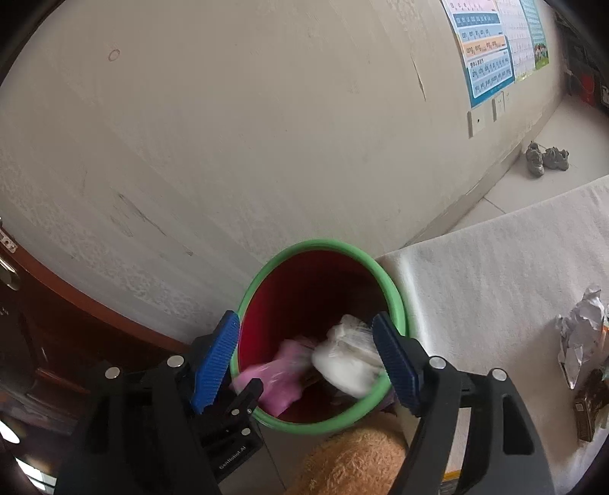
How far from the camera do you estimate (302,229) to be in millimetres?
481

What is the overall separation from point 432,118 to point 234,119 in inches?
16.44

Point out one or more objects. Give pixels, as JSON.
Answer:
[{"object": "coloured chart", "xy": [491, 50]}, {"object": "white trash", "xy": [348, 356]}, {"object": "bin", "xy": [267, 267]}, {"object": "pink trash", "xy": [282, 375]}]

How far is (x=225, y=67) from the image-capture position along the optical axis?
0.690 ft

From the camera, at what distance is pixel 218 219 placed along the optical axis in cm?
37.4

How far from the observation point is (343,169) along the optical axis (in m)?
0.414

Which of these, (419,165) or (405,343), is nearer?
(405,343)

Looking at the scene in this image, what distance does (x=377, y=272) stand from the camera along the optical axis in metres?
0.173

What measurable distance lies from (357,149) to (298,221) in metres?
0.181

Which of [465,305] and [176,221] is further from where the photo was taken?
[176,221]

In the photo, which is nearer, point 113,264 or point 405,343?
point 405,343

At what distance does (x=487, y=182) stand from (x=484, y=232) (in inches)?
26.35

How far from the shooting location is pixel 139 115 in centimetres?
19.9

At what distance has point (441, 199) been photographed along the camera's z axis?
24.35 inches

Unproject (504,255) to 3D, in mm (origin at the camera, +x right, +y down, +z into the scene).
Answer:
(240, -1, 206)

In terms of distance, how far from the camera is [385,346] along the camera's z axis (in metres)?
0.093

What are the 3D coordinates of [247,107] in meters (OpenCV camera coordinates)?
(-0.078, -0.202, 0.265)

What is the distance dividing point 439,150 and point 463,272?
41.1 centimetres
